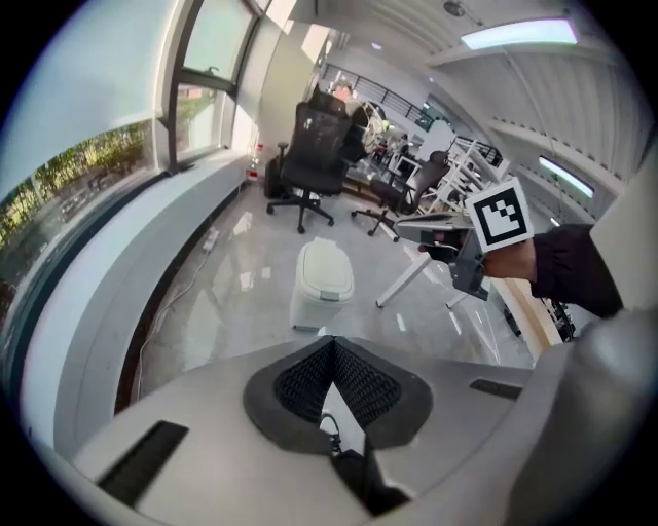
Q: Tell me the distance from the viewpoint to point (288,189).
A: 1.53m.
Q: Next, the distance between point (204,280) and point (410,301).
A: 1.46m.
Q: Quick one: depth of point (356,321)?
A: 0.91m.
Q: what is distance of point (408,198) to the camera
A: 1.57m.
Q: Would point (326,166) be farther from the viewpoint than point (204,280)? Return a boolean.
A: True
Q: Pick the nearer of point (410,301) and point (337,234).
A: Point (410,301).
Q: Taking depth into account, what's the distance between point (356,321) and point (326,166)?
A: 1.32m.
